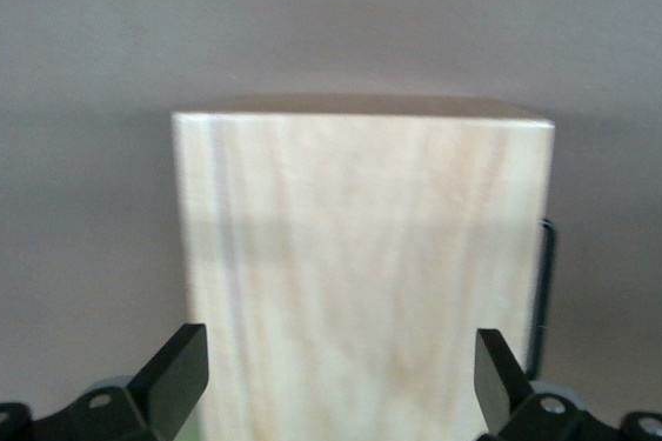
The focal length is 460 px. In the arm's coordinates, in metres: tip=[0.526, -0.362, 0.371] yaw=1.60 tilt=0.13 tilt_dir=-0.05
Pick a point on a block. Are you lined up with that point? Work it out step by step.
Block: at (360, 229)
Spot straight below the gripper: (358, 218)
Offset right in the image: about 0.002 m
Offset up in the image: about -0.009 m
Image right, in the arm's axes = (cos(yaw), sin(yaw)) = (cos(1.60), sin(1.60)) = (-0.029, 1.000)
Image up, in the arm's axes = (-sin(yaw), cos(yaw)) = (-1.000, -0.029)
Move = offset right * image right + offset up * image up = 0.002 * (-0.029, 1.000) + (-0.009) * (-1.000, -0.029) = (0.009, 0.002) m
New position = tip + move = (0.526, -0.362) + (0.009, 0.002) = (0.535, -0.360) m
Length of the move = sqrt(0.009^2 + 0.002^2) = 0.009 m
Lined up (within 0.02 m)? 0.009 < 0.02, so yes
